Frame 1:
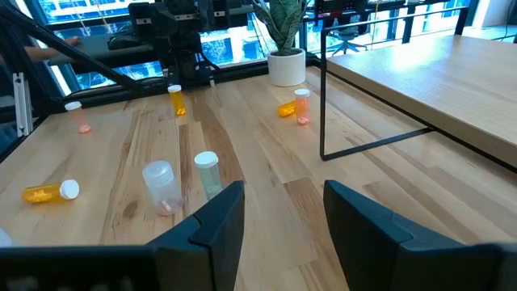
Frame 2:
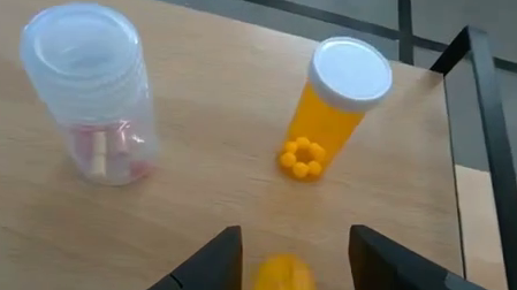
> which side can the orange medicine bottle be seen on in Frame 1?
Left
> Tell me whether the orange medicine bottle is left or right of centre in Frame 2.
Right
